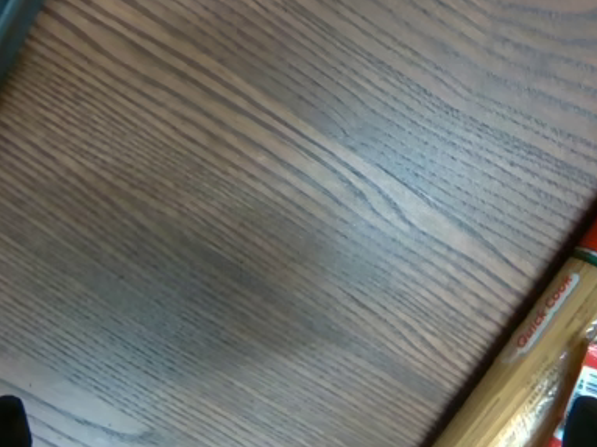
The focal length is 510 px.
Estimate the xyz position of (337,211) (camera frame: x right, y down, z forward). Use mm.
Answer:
(18, -6, 234)

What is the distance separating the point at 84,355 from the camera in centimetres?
23.5

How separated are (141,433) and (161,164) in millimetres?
131

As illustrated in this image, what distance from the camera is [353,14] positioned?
224mm

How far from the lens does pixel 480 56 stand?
23.0cm

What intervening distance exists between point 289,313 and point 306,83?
105 millimetres

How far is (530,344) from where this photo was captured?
0.226 meters

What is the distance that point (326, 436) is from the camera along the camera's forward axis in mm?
247

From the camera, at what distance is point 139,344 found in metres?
0.235

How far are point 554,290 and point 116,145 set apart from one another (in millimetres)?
208

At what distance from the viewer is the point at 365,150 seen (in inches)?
9.10

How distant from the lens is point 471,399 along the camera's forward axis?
0.238m

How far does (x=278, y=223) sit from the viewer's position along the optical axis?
0.233 meters

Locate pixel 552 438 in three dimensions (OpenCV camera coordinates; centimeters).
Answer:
(10.8, 9.2, 21.2)

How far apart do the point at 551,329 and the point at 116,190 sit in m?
0.203

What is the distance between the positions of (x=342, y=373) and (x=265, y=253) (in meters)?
0.070

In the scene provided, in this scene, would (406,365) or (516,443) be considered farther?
(406,365)

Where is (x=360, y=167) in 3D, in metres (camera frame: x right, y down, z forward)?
(0.028, -0.025, 0.232)

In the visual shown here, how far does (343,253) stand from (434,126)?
70 millimetres
